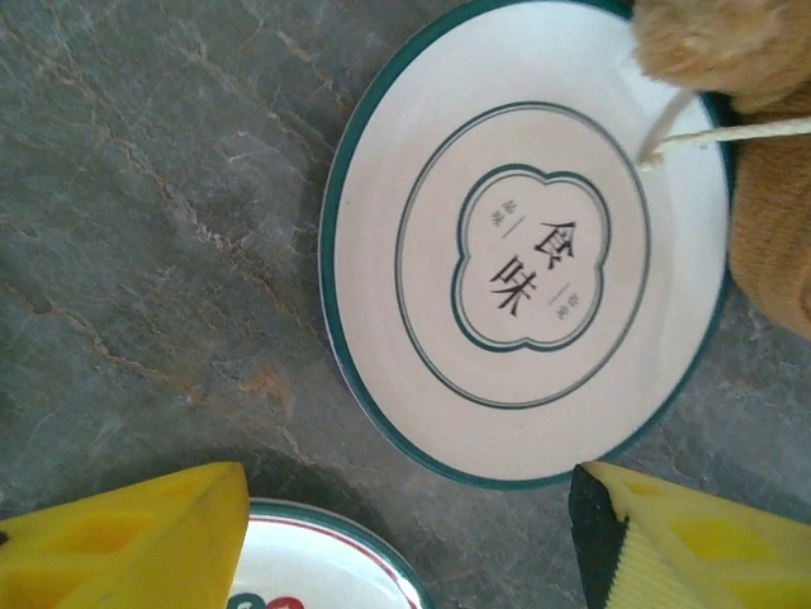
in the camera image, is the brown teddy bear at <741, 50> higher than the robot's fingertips Yes.
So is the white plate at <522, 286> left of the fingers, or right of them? Right.
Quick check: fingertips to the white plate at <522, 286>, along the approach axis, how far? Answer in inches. 4.3 in.
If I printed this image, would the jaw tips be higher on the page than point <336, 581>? Yes.
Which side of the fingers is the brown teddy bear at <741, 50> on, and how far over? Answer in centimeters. Right by 11.3 cm.
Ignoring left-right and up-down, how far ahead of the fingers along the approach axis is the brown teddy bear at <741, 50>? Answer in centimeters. 12.1 cm.
